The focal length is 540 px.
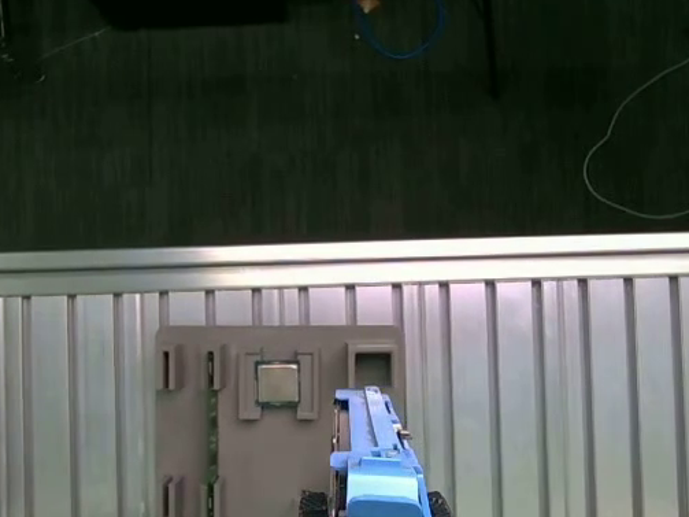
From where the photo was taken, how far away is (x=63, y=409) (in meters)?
0.45

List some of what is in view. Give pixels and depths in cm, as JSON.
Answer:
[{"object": "grey fixture", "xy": [274, 471], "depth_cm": 44.0}]

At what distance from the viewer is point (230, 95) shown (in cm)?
129.6

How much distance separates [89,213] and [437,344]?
3.522 feet

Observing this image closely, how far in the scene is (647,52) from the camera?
52.19 inches

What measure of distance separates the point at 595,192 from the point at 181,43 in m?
1.05

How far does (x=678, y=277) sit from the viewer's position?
0.47m

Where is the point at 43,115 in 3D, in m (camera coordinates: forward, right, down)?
(1.286, -0.714, -0.337)

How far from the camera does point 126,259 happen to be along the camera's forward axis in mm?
457

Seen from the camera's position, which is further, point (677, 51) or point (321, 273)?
point (677, 51)

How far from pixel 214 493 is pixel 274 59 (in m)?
1.10

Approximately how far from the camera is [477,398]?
0.46 metres

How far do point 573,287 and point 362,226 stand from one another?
0.83 m

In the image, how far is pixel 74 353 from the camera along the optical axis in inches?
17.98

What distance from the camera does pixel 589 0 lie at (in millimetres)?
1332

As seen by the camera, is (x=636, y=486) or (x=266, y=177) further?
(x=266, y=177)

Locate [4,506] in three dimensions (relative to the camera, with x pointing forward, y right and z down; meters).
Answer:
(0.442, -0.288, 0.210)
